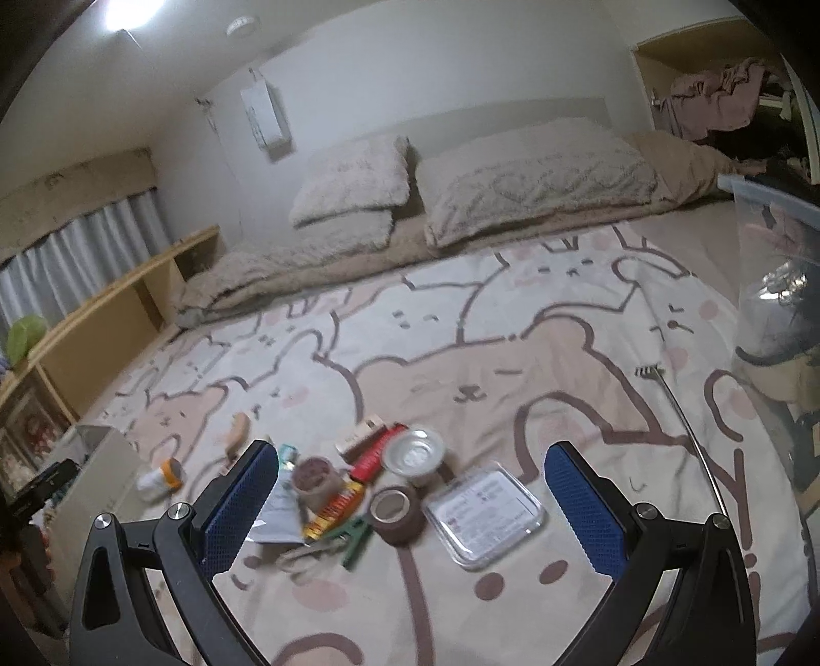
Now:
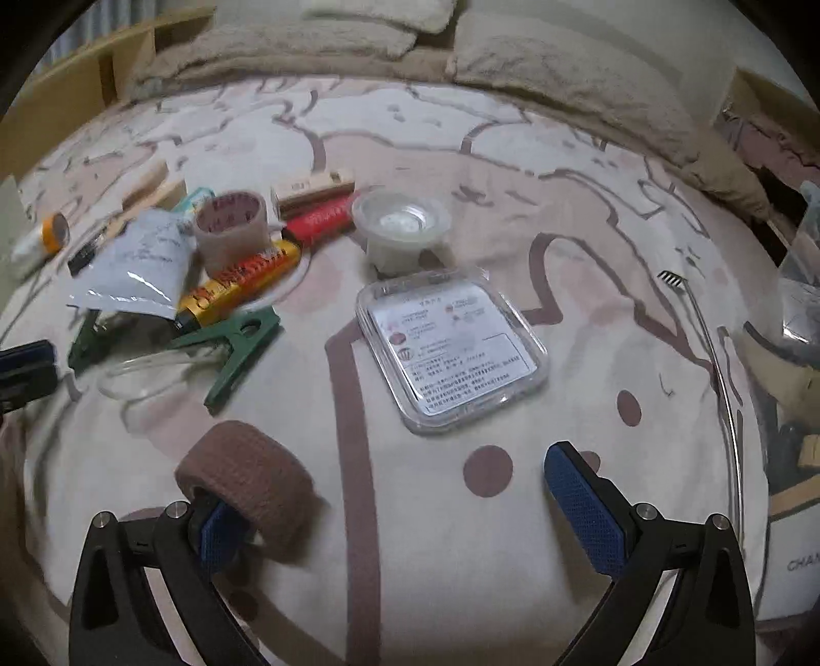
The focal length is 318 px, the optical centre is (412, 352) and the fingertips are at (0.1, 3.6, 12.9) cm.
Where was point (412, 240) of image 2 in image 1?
[425, 467]
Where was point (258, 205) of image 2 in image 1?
[328, 466]
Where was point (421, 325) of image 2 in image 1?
[464, 509]
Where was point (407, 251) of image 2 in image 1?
[427, 473]
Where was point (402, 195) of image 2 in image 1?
[411, 435]
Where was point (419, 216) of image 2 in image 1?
[426, 445]
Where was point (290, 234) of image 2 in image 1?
[355, 478]
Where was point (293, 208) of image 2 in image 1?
[352, 454]
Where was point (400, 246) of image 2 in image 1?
[419, 475]
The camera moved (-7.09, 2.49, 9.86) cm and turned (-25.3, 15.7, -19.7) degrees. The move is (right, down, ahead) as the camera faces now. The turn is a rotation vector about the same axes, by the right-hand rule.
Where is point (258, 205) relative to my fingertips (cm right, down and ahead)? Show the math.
In image 1: (328, 466)
Lens distortion: too large to triangulate
Depth ≈ 14.6 cm
Right of the camera ≈ -8.5 cm
Down from the camera ≈ -8.1 cm
From the fingertips = (right, down, depth) - fingertips = (-8.5, -8.1, 14.6) - (0.1, 3.6, 12.9) = (-8.6, -11.7, 1.7) cm
Would closing now pinch that exact spot? no
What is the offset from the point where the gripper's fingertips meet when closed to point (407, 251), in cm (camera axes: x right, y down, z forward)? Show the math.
In image 1: (427, 473)
Lens distortion: small
Corrected for the turn = (427, 473) rotated by (25.3, -15.7, 19.7) degrees = (324, 314)
Parallax in x = 324 - 407 = -83 px
Pixels from centre = 324 - 412 = -88 px
Depth = (focal length · move right - pixels from centre · move ahead) / parallax = (318 · (-7.09) - (-88) · 9.86) / (-83) = (-2254.62 - (-867.68)) / (-83) = -1386.94 / (-83) = 16.7 cm
Right of the camera ≈ -0.3 cm
Down from the camera ≈ -5.5 cm
From the fingertips = (right, down, depth) - fingertips = (-0.3, -5.5, 16.7) - (0.1, 3.6, 12.9) = (-0.4, -9.1, 3.8) cm
Would closing now pinch that exact spot? no
